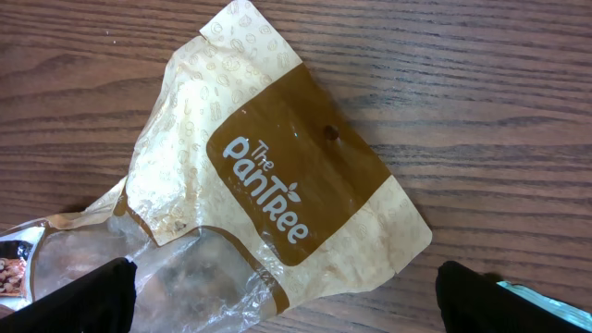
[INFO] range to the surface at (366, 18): 146 mm
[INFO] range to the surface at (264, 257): 139 mm
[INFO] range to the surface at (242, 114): 132 mm
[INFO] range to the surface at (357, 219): 144 mm
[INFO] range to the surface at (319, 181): 138 mm
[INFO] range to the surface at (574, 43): 132 mm
